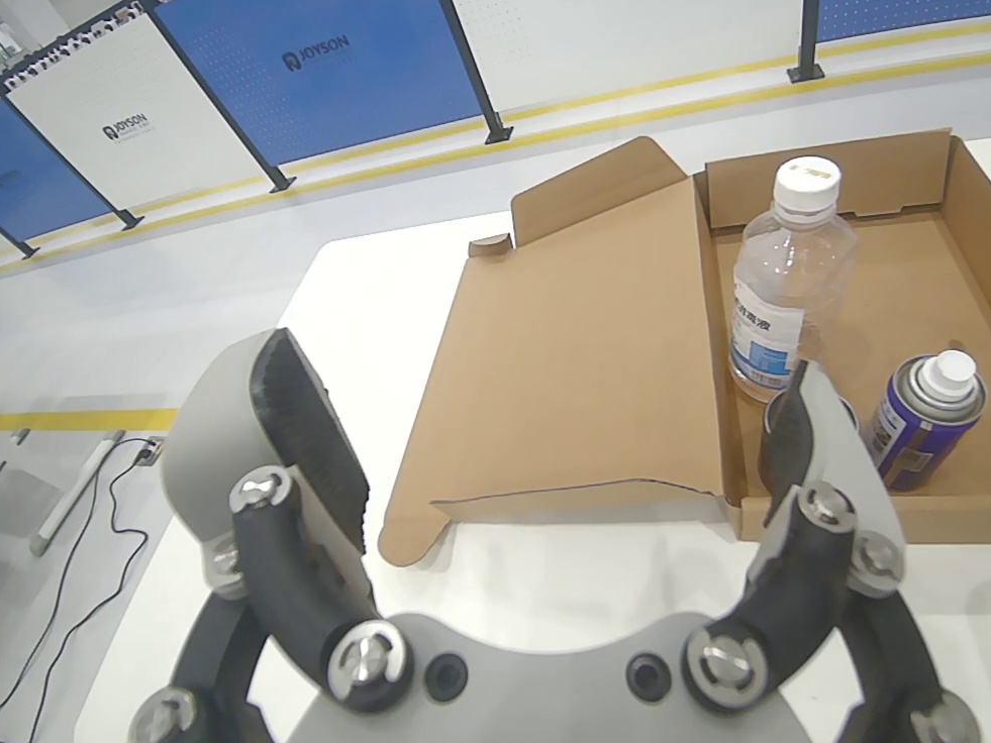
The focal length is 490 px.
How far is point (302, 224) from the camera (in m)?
2.48
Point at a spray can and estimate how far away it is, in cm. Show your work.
Location: (925, 416)
Edge pixels: (886, 386), (955, 444)
Size in pixels = sqrt((955 - 886)^2 + (444 - 386)^2) = 90 px
Actual size ≈ 4.4 cm
Depth = focal length * actual size / size in pixels = 490 * 4.4 / 90 = 24.0 cm
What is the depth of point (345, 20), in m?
2.18
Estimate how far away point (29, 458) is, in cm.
187.2
